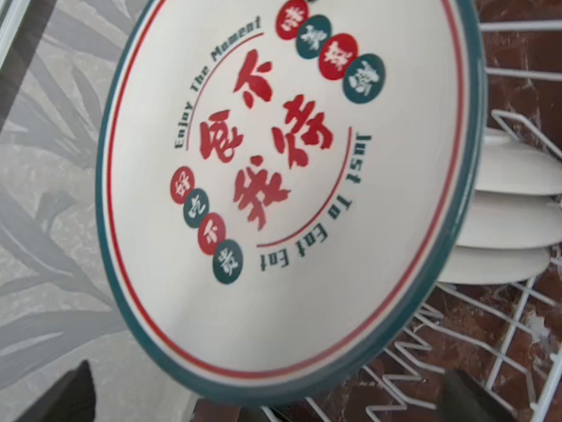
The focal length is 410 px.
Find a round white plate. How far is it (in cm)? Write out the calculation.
Location: (509, 221)
Opposite edges: (512, 248), (517, 195)
Span in the image = √((517 - 512)² + (248 - 195)²) = 53 px
Actual span ≈ 2.8 cm
Depth = focal length × actual span / span in the image = 410 × 2.8 / 53 = 21.7 cm
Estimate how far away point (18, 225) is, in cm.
48.0
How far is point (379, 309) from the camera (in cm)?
12.9
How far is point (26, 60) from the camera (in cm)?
46.5
